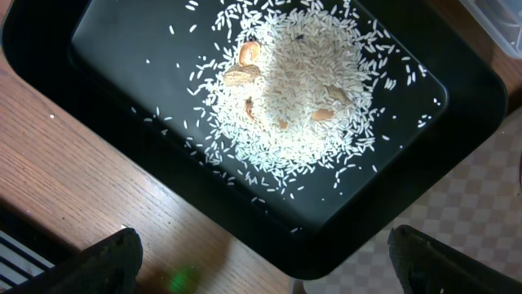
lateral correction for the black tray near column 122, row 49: left
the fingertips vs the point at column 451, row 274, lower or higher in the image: higher
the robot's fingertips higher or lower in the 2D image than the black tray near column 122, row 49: lower
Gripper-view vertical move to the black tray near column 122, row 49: up
